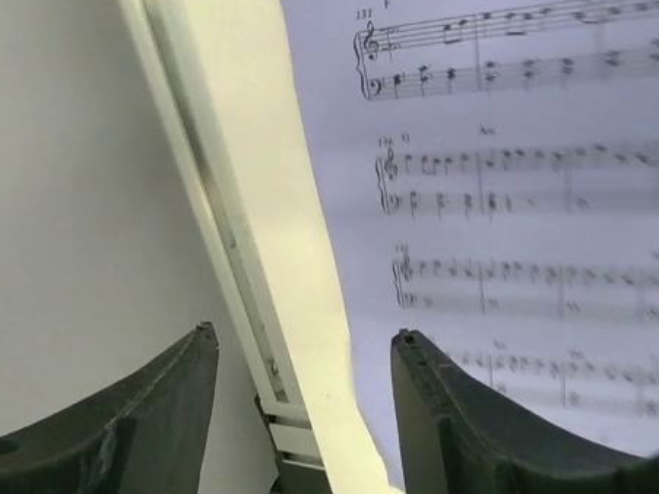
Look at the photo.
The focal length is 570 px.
Suppose the metal rail at (287,411) were placed in the page at (563,176)'s spot. Would it appear larger in the camera image than it does now?
yes

With y measured upward from the image's bottom edge, which of the metal rail at (287,411) or the page at (563,176) comes first when sorting by y descending?
the page

Would the page at (563,176) have to shift right in the image to move horizontally toward the metal rail at (287,411)?
no

If I want a cropped picture showing the page at (563,176) without the metal rail at (287,411), should I cut from the left or right side?
left

